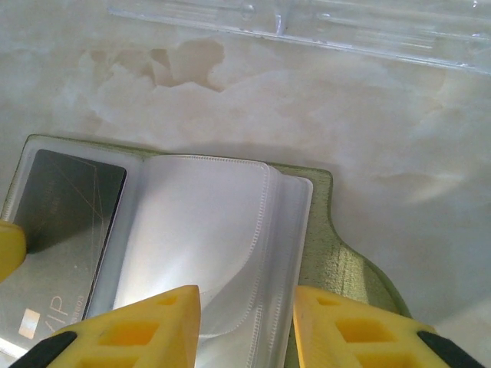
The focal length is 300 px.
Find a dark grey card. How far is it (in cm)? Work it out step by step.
Location: (70, 195)
Endpoints: (25, 348), (81, 159)
Size in pixels = √((81 - 25)² + (348 - 159)²) = 197 px
Physical size ≈ 8.7 cm
Distance = focal length · physical size / size in pixels = 300 · 8.7 / 197 = 13.2 cm
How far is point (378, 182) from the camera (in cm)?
12.1
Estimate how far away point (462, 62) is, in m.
0.121
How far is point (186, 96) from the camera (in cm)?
14.6
